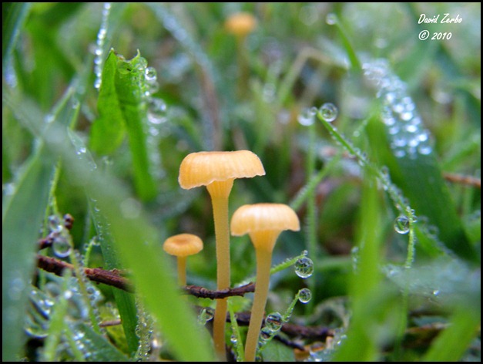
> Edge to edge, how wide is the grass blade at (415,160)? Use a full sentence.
To fit around the grass blade at (415,160), the fingers should spread 0.3 inches.
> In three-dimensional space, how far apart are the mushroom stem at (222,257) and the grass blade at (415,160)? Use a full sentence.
The distance separating the mushroom stem at (222,257) and the grass blade at (415,160) is roughly 1.7 inches.
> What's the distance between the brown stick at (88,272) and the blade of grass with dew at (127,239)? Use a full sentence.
The brown stick at (88,272) and the blade of grass with dew at (127,239) sit about 0.9 inches from each other.
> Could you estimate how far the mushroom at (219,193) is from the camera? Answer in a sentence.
The distance between the camera and the mushroom at (219,193) comes out to 3.1 inches.
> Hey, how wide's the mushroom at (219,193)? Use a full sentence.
The real width of the mushroom at (219,193) is roughly 0.4 inches.
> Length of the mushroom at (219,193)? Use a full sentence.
From one end to the other, the mushroom at (219,193) is roughly 0.9 inches.
